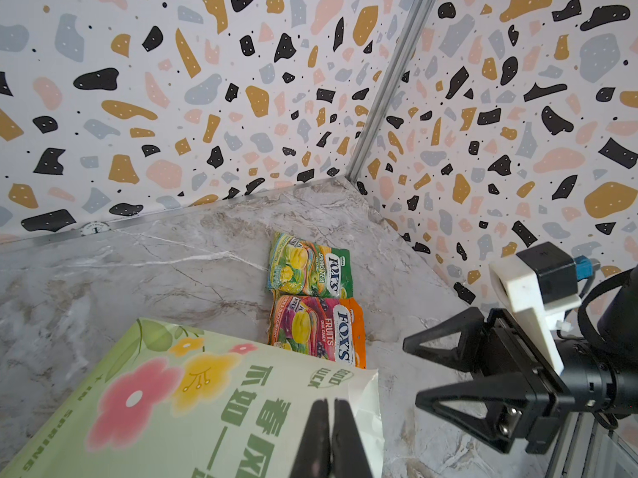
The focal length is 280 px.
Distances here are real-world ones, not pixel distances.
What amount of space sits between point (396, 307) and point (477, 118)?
1.327ft

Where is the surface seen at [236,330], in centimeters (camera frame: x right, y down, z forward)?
(-12.4, 13.1, 43.2)

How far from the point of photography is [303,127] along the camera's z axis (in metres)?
0.639

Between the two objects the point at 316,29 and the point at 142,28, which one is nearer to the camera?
the point at 142,28

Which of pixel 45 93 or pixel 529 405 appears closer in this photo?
pixel 529 405

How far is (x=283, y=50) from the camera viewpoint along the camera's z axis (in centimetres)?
50.2

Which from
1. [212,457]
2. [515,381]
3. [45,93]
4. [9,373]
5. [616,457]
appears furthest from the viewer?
[616,457]

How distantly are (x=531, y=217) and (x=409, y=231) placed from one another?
27.8 centimetres

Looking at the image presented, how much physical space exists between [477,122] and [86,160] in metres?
0.691

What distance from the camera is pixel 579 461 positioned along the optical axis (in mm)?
447

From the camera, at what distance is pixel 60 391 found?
328mm

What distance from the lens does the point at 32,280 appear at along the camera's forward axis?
0.396m

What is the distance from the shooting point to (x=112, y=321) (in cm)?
39.1

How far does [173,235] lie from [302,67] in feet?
1.208

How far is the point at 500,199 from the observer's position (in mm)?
583

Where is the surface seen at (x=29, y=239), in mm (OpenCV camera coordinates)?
(-418, 1, 437)

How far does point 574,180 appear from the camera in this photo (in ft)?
1.616

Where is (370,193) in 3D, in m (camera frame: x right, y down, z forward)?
(0.154, -0.122, 0.830)

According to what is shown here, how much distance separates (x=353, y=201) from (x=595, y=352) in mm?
570

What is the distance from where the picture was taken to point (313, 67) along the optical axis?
556 mm

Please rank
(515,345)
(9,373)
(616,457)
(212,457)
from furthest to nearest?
(616,457)
(9,373)
(515,345)
(212,457)

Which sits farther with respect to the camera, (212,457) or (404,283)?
(404,283)

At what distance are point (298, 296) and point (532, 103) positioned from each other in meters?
0.540
